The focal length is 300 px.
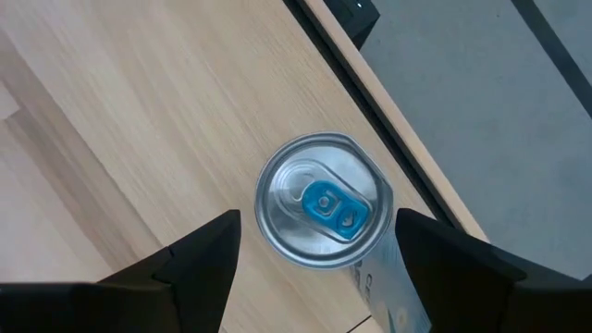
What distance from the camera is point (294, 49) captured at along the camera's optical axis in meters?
0.249

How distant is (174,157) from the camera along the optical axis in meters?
0.244

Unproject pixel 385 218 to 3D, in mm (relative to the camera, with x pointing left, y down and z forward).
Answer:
(-34, 18, 110)

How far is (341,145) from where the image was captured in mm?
112

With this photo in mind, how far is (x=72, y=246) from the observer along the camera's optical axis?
284 mm

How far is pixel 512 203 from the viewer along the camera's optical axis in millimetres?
1200

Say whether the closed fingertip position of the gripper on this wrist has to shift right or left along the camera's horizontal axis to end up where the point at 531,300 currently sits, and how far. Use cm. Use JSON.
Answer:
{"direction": "right", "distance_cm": 3.2}

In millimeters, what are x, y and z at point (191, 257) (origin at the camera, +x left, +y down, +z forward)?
(23, 20, 68)

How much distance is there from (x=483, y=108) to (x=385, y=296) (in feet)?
4.314

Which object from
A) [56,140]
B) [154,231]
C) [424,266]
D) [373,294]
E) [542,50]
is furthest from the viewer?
[542,50]

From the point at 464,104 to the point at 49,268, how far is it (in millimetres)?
1330

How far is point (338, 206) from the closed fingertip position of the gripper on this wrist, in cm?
0.7

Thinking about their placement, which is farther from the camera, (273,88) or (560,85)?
(560,85)

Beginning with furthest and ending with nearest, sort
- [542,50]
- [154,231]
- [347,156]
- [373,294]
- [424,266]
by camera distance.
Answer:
[542,50] > [154,231] > [373,294] > [347,156] > [424,266]

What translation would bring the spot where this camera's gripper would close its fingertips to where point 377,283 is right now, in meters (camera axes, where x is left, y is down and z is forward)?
(-0.029, 0.036, 0.032)

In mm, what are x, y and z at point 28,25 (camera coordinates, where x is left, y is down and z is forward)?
(213, -116, 239)

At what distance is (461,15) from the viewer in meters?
1.178

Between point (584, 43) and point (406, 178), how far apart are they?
154.3 cm

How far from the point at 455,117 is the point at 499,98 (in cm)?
20.5

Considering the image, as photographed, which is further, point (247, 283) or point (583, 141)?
point (583, 141)

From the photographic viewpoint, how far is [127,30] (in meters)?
0.243

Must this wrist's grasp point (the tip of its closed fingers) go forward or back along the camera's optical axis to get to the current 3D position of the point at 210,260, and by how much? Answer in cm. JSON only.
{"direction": "back", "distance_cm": 3.3}

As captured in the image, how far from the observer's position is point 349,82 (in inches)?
10.35

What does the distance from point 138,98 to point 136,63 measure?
29 mm

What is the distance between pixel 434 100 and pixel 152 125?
1171mm

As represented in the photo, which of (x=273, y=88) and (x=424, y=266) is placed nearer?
(x=424, y=266)

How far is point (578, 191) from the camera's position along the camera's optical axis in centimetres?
122.0
